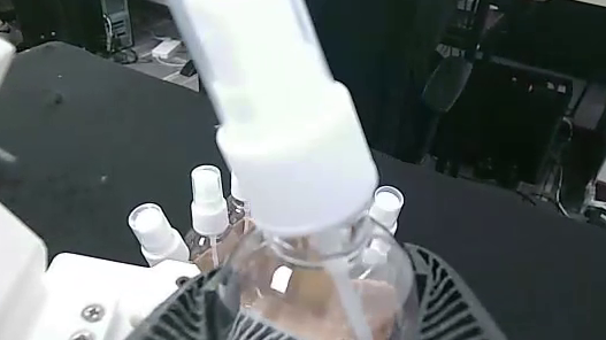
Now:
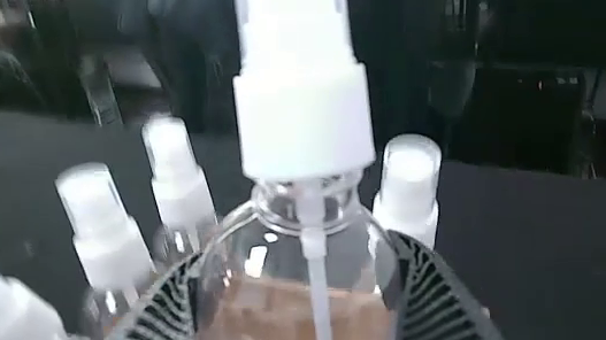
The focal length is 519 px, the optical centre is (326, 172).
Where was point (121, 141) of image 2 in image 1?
[169, 94]
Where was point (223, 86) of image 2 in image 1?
hidden
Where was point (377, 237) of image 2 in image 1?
moved
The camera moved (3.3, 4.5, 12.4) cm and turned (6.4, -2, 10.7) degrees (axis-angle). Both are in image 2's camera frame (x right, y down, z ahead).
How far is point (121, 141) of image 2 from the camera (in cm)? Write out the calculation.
Same point in image 1: (169, 94)
Lens distortion: small
Corrected for the turn = (169, 94) rotated by (-6.4, 2, -10.7) degrees = (183, 181)
Parallax in x = 183 - 121 = 62 px
Pixels from centre = 183 - 326 = -143 px
Depth = (focal length × move right - pixels from centre × move ahead) / parallax = (519 × 3.3 - (-143) × 12.4) / 62 = (1712.7 - (-1773.2)) / 62 = 3485.9 / 62 = 56.2 cm
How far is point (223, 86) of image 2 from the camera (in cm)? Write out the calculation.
Same point in image 1: hidden, so can't triangulate
Depth ≈ 75.2 cm
